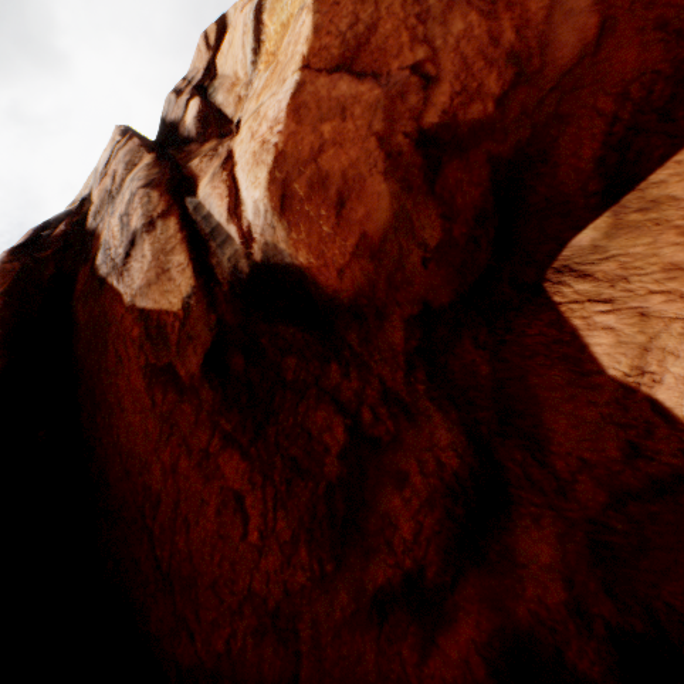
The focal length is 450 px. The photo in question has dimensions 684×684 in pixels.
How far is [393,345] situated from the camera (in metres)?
3.38

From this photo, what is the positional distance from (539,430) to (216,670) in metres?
2.94

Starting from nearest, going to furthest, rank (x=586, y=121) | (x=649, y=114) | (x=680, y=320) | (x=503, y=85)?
(x=680, y=320) → (x=649, y=114) → (x=586, y=121) → (x=503, y=85)

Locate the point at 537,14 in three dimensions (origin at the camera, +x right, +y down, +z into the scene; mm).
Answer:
(1463, -2459, 3351)

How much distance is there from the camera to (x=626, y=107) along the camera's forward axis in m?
2.84

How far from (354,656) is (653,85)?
411 cm

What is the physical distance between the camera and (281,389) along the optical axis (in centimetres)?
354

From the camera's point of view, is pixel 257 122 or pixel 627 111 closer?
pixel 627 111

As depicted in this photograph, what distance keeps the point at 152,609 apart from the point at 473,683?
2.53 m

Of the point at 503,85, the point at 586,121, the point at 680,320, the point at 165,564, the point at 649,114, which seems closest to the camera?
the point at 680,320

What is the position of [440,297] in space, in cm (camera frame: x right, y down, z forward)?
(73, -34, 338)

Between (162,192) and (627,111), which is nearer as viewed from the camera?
(627,111)

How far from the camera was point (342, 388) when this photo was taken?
3431 millimetres

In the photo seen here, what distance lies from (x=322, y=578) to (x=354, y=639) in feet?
1.38

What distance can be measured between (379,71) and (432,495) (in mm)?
3136

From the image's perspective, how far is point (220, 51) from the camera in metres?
6.10

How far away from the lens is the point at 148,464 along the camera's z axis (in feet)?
12.5

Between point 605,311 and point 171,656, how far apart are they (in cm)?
399

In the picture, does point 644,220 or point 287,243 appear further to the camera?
point 287,243

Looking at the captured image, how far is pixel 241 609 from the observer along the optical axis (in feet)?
11.0

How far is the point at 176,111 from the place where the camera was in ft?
20.4

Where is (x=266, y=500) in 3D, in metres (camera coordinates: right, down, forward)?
(-0.57, 1.18, 3.44)

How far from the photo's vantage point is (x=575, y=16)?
3.22 metres
